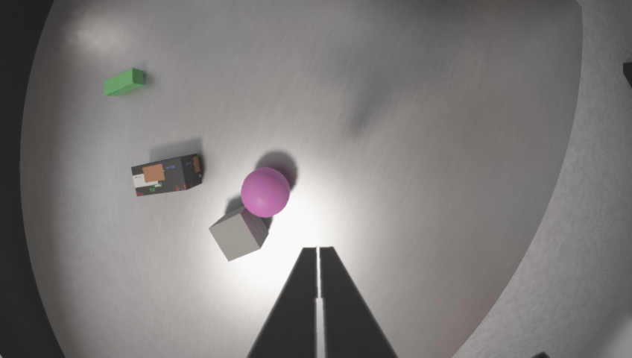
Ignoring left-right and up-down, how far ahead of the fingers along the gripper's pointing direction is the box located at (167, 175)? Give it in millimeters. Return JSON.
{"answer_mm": 87}
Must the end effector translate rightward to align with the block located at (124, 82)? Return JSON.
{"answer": false}
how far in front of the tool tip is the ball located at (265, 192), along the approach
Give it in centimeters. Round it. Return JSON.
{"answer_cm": 7}
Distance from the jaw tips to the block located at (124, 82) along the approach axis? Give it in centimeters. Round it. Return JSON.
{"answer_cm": 10}
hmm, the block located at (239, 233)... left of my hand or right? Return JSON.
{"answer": "left"}
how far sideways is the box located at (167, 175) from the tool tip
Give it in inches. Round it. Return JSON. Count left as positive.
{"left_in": 5}
